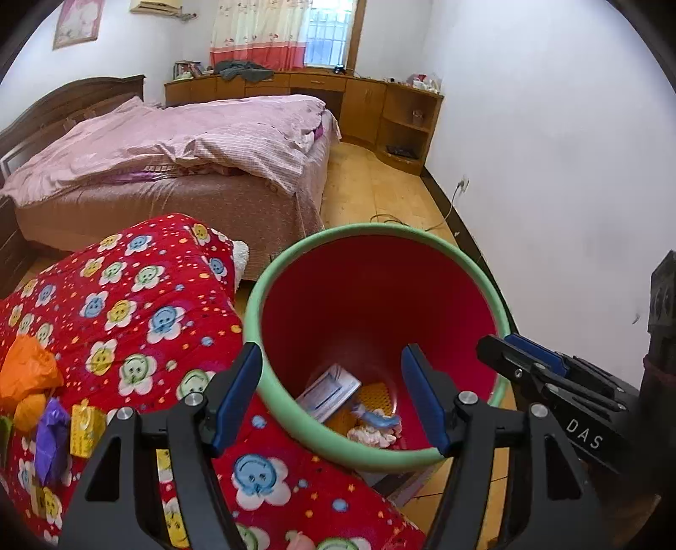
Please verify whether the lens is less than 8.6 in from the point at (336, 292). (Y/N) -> N
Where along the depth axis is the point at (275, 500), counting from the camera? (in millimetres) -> 109 mm
